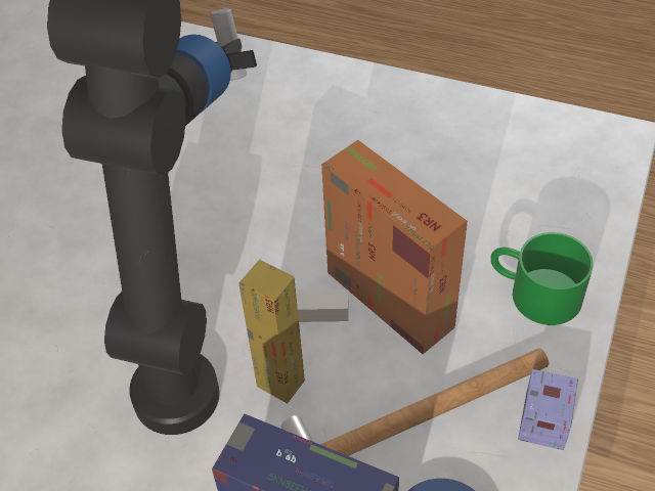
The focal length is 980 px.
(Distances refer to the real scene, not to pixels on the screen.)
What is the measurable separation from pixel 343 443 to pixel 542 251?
1.214 ft

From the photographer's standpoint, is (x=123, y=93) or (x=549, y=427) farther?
(x=549, y=427)

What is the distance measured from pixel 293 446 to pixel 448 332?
15.18 inches

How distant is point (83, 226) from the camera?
1.376 m

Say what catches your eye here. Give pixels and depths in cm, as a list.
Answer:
- mug (551, 269): 129.4 cm
- box (393, 244): 111.8 cm
- hammer (427, 405): 114.8 cm

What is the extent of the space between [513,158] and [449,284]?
35.2 cm

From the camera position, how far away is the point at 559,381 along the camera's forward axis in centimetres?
112.7

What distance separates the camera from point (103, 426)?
117.5cm

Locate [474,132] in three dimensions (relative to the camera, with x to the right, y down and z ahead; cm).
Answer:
(22.0, -17.0, 146.6)

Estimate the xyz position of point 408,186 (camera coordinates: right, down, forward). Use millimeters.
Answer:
(93, -67, 1116)

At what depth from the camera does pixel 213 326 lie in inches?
49.61

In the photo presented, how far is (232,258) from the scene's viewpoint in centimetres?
133.0

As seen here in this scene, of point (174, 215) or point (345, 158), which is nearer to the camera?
point (345, 158)

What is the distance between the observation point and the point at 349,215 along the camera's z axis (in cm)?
116.2

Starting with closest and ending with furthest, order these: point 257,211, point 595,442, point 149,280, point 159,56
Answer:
point 159,56, point 149,280, point 257,211, point 595,442

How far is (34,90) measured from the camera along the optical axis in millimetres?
1561

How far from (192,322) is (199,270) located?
0.264 meters

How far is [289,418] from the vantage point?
1.142 metres
